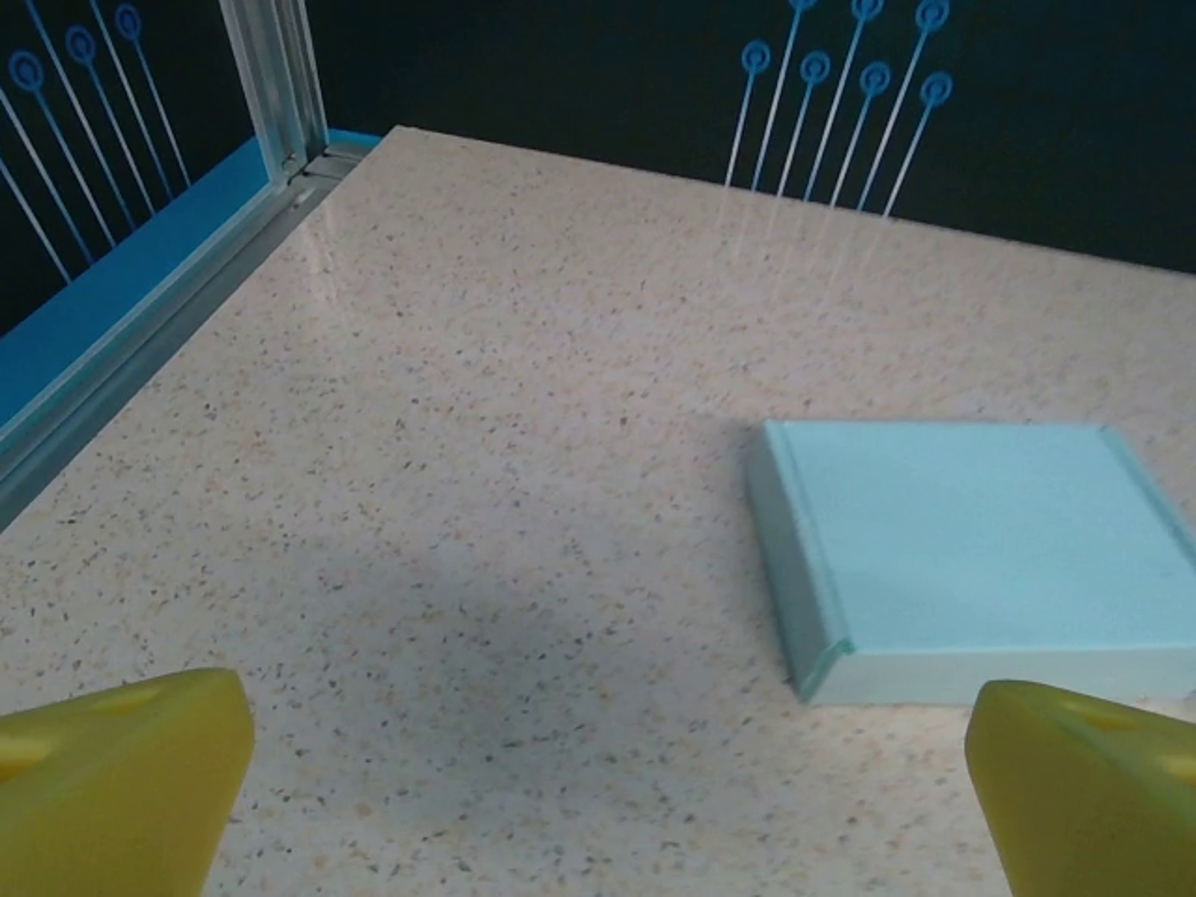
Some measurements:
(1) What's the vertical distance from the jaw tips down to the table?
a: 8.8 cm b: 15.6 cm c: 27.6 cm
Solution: b
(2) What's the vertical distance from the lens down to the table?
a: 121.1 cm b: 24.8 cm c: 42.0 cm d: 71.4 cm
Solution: b
